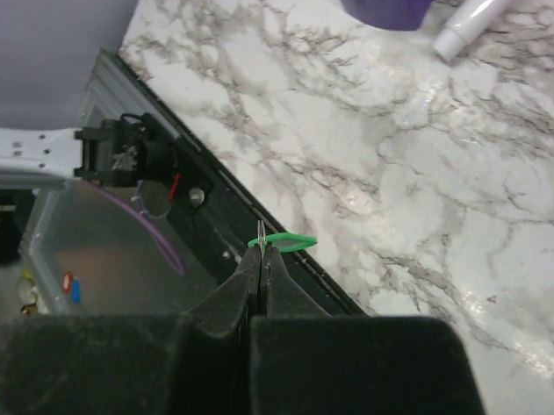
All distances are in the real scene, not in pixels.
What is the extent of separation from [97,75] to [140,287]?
424 mm

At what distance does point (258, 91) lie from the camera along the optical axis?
46.6cm

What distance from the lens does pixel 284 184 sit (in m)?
0.451

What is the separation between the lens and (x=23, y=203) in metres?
2.217

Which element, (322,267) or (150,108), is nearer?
(322,267)

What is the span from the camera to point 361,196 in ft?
1.294

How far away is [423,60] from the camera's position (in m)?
0.352

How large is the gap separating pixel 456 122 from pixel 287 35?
23.6 centimetres

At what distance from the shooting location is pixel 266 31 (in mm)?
455

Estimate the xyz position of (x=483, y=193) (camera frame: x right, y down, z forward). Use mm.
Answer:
(199, -14, 328)

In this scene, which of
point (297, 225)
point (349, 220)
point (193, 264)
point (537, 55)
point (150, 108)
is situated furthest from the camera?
point (150, 108)

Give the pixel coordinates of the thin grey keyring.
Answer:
[261, 232]

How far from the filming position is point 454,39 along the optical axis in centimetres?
31.3

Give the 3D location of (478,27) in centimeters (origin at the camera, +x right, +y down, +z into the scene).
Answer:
(18.1, -16.2, 30.5)

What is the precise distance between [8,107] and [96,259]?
0.320 meters

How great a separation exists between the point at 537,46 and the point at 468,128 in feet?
0.280

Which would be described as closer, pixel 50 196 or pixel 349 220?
pixel 349 220

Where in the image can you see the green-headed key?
(287, 241)

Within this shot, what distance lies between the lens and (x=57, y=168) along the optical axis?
0.418m
